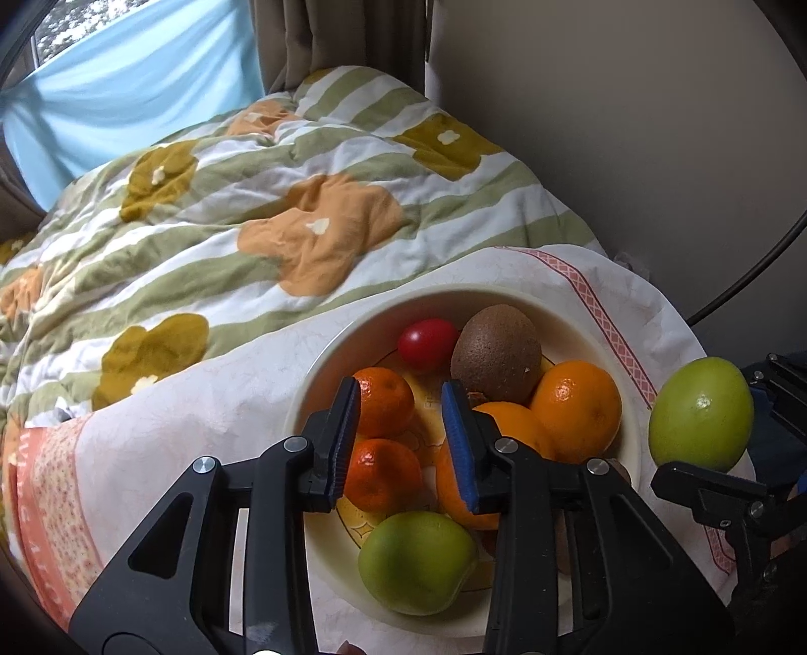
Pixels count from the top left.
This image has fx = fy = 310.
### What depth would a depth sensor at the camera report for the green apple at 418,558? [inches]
3.6 inches.

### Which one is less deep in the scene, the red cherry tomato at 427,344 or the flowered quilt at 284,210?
The red cherry tomato.

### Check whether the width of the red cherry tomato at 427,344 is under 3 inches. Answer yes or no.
Yes.

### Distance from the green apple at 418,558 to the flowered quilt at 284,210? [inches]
22.0 inches.

